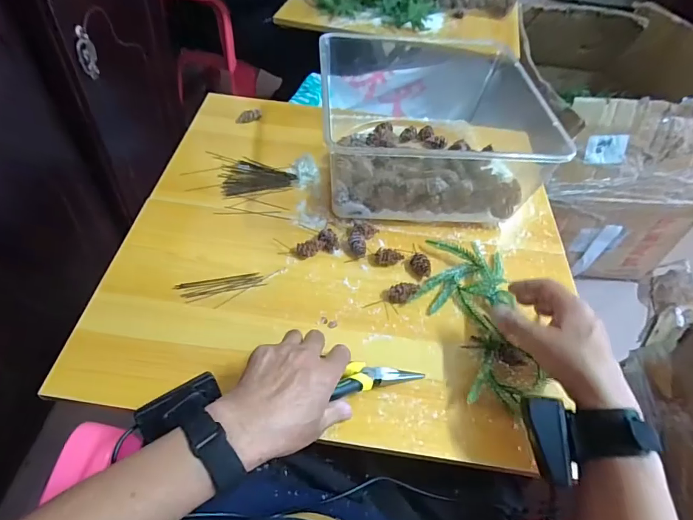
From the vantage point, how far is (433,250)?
0.586 meters

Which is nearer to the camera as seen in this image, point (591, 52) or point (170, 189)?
point (170, 189)

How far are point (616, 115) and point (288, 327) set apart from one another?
85.3cm

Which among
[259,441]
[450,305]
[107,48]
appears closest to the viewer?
[259,441]

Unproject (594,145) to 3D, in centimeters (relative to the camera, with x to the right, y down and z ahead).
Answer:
(52.4, -24.4, 94.9)

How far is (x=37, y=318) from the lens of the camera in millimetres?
746

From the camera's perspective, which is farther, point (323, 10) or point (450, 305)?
point (323, 10)

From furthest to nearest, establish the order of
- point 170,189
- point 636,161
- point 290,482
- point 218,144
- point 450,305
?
point 636,161, point 218,144, point 170,189, point 450,305, point 290,482

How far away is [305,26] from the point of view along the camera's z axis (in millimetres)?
1020

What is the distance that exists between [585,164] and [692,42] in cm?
56.0

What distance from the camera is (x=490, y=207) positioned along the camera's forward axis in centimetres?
58.9

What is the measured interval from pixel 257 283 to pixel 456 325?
245mm

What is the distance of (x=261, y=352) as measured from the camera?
0.373 metres

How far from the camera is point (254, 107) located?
74.4 centimetres

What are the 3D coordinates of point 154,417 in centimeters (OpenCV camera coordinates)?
(-15.7, 12.8, 33.0)

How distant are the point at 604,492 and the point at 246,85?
126.5 centimetres

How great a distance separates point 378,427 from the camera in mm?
429

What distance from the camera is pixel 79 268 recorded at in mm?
834

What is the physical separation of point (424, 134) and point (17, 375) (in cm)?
83.1

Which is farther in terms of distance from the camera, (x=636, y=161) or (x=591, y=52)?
(x=591, y=52)

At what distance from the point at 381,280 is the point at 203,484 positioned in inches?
12.58

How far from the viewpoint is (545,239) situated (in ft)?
2.038

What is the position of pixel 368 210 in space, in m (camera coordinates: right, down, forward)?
(0.029, -0.068, 0.583)
